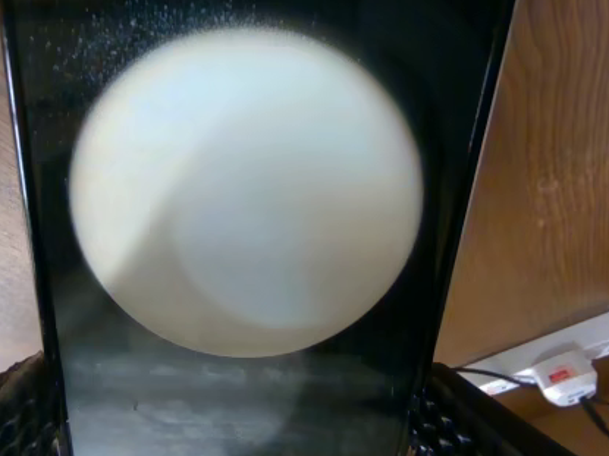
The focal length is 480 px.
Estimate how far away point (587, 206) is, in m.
0.313
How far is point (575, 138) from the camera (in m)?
0.257
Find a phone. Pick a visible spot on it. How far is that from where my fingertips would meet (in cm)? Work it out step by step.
Where the fingertips would meet: at (239, 386), depth: about 9.5 cm
Phone: at (176, 412), depth: about 9.4 cm
Forward = object depth - fingertip depth = 9.4 - 9.5 = -0.1 cm
Right of the fingertips: about -1.2 cm
Down from the fingertips: about 0.5 cm
Straight-line distance = sqrt(forward^2 + right^2 + down^2) = sqrt((-0.1)^2 + (-1.2)^2 + 0.5^2) = 1.3 cm
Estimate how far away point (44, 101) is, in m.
0.073
